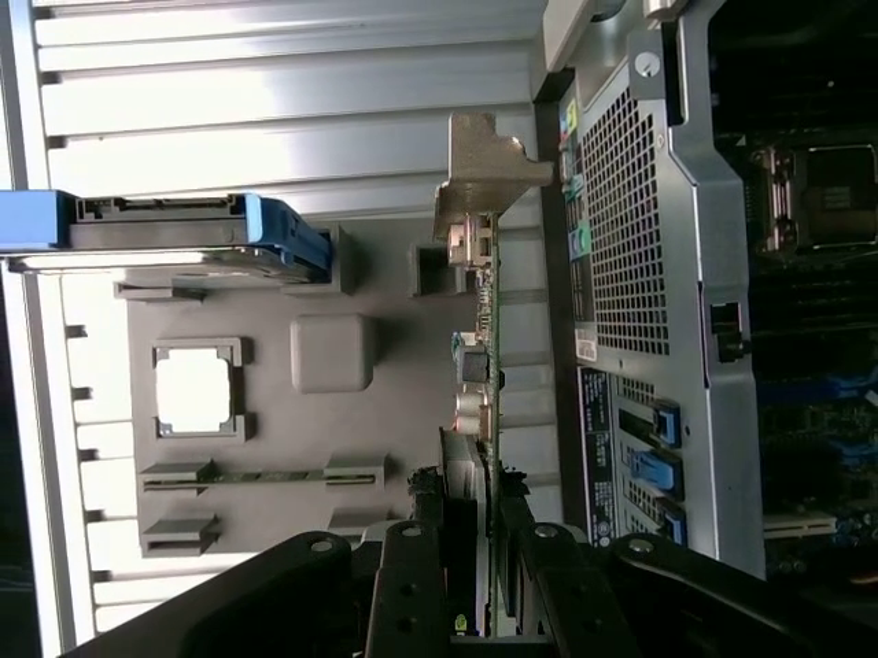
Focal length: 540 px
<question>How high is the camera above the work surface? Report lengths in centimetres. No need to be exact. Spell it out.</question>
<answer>Thirty-three centimetres</answer>
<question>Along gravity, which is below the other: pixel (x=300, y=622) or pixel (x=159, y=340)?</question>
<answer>Pixel (x=159, y=340)</answer>
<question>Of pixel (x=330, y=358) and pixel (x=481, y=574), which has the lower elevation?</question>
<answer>Pixel (x=330, y=358)</answer>
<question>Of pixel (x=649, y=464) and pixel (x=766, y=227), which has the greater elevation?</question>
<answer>Pixel (x=649, y=464)</answer>
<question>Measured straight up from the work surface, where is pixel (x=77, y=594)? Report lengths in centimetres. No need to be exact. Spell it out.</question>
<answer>Zero centimetres</answer>
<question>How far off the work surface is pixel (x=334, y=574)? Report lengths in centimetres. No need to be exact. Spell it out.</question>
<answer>Twenty-four centimetres</answer>
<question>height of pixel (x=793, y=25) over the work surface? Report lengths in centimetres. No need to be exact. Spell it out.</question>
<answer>Two centimetres</answer>
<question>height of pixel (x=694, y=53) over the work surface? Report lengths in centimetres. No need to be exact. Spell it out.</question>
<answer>Fourteen centimetres</answer>
